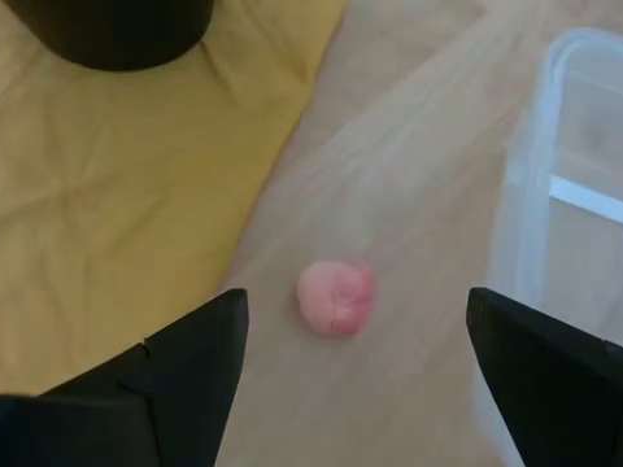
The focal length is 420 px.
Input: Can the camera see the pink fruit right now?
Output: yes
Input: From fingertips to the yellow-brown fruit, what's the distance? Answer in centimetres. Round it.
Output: not found
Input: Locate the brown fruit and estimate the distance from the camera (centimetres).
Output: not found
